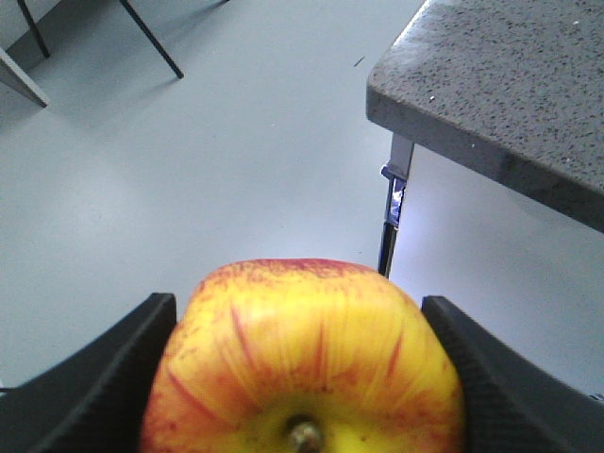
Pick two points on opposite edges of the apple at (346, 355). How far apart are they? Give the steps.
True size ≈ 5.1 cm
Endpoints: (163, 355), (446, 355)
Size in the image = 446 − 163 = 283 px
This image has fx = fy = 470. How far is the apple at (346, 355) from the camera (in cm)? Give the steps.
Distance = focal length × true size / size in the image = 470 × 5.1 / 283 = 8.5 cm
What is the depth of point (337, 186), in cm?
123.5
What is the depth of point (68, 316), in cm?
119.8
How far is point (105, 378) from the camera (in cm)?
7.4
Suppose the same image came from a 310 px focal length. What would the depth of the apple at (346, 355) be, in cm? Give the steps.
Distance = focal length × true size / size in the image = 310 × 5.1 / 283 = 5.6 cm
